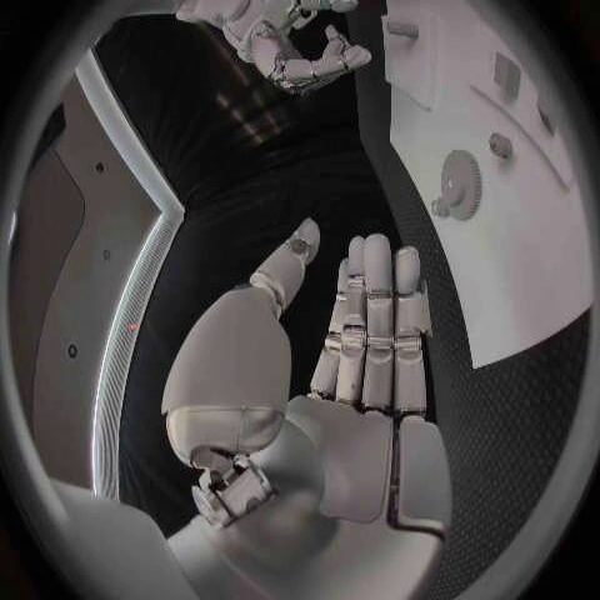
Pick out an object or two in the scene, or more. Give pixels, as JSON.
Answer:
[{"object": "gear", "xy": [460, 184]}]

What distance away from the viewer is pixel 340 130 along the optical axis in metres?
0.878

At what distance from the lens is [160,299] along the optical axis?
3.432ft

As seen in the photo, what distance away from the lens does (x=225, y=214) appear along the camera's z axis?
1103mm

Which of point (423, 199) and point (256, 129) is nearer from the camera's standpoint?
point (423, 199)

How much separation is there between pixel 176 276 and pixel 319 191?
109.6 centimetres

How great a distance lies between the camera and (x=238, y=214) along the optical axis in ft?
3.449

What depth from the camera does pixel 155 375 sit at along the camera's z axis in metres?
0.820

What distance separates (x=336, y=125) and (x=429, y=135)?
1.010 m

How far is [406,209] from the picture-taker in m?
0.283

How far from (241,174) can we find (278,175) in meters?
0.338

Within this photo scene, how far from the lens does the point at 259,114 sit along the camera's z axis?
32.20 inches

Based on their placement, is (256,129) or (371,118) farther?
(256,129)

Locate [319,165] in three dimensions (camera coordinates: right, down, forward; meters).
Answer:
(0.115, -0.705, 0.986)

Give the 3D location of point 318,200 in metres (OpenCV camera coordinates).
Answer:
(0.090, -0.438, 0.880)

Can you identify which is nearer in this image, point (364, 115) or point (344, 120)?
point (364, 115)

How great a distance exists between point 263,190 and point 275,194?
125mm

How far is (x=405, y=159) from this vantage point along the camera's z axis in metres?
0.233
